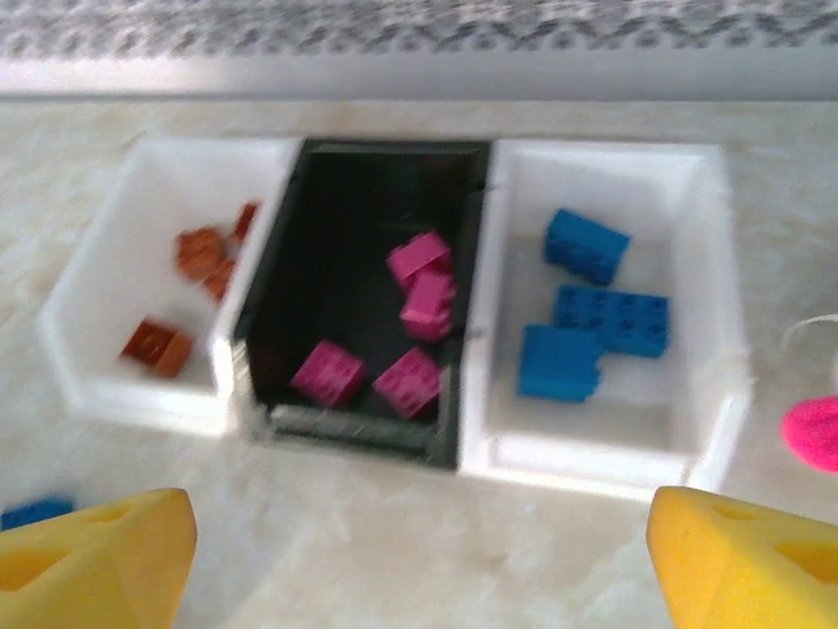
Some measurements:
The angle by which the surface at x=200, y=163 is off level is 87°.
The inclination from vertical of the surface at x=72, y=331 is 2°.
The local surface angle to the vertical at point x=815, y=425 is 70°.
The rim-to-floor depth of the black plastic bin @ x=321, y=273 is 75 mm.
